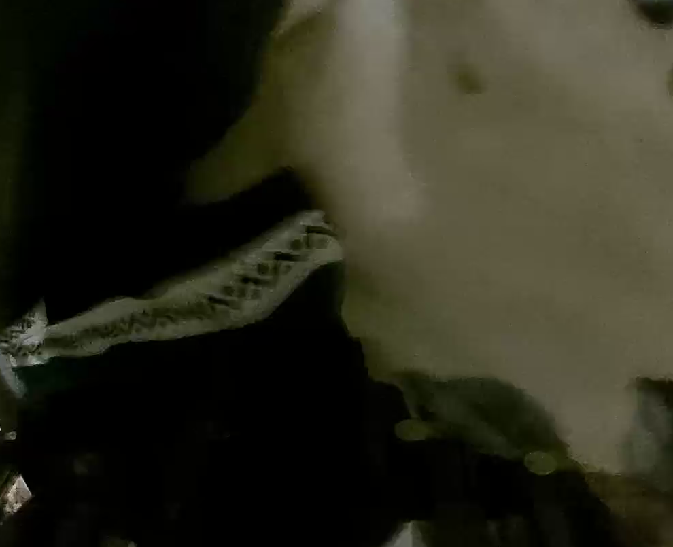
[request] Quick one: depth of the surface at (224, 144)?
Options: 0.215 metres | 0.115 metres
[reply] 0.115 metres
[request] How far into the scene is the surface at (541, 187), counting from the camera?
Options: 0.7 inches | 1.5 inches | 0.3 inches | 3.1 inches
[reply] 3.1 inches
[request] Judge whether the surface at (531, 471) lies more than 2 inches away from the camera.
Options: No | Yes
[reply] Yes
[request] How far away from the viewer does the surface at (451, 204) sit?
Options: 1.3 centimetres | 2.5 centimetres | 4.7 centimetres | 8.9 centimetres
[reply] 8.9 centimetres
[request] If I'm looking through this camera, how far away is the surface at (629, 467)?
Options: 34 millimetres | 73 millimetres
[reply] 73 millimetres
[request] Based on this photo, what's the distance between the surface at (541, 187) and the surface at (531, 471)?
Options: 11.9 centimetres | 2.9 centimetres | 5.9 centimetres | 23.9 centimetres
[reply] 5.9 centimetres
